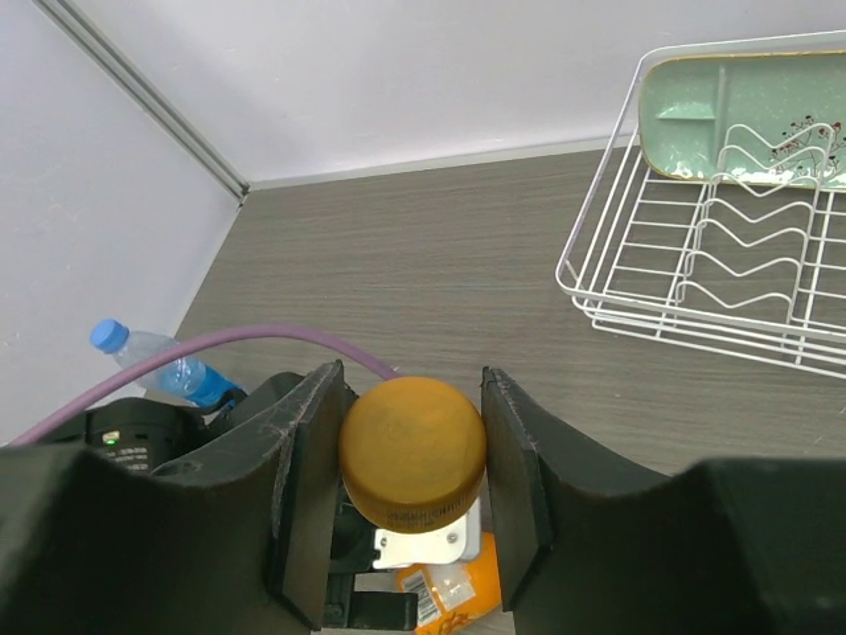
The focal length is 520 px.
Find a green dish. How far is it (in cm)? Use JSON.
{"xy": [788, 95], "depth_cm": 45.4}
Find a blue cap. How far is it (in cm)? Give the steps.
Pixel: (110, 334)
Edge pixels: (99, 350), (118, 321)
Apparent size = √((118 - 99)² + (350 - 321)²) = 35 px
True size ≈ 3.4 cm
Distance = focal length × true size / apparent size = 520 × 3.4 / 35 = 50.5 cm
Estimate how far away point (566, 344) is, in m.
0.54
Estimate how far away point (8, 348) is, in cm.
69.5
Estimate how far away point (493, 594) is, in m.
0.41
